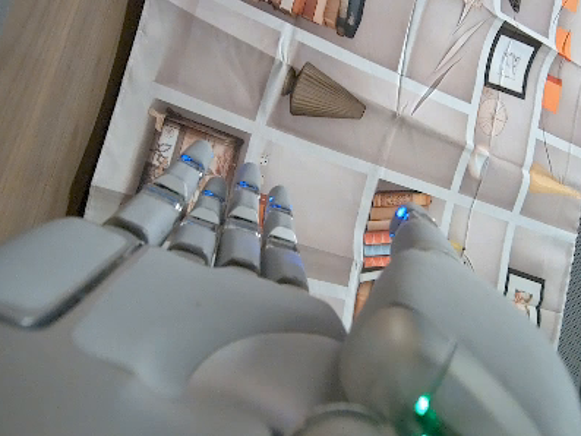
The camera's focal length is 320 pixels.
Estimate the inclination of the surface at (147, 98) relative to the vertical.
4°

